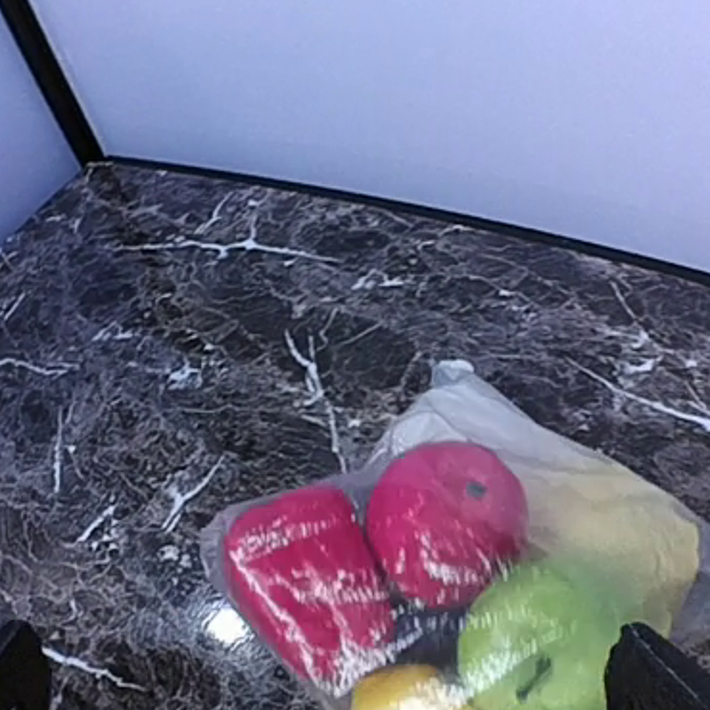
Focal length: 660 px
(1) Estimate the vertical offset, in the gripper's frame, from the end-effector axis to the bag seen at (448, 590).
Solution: 117 mm down
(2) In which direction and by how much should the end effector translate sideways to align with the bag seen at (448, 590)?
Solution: 50 mm to the right
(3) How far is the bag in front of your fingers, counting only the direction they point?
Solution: 124 mm
